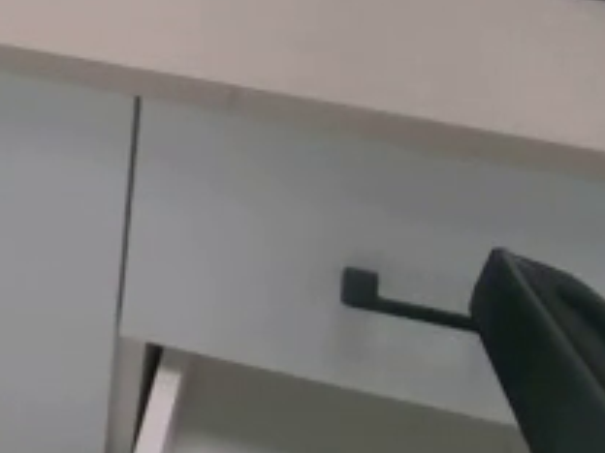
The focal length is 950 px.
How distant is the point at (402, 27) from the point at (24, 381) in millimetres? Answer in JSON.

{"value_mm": 368}

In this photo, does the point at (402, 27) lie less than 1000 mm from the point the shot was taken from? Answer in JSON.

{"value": true}

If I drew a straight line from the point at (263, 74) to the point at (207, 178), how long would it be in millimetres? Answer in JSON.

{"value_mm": 73}

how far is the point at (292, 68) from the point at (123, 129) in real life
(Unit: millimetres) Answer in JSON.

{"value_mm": 93}

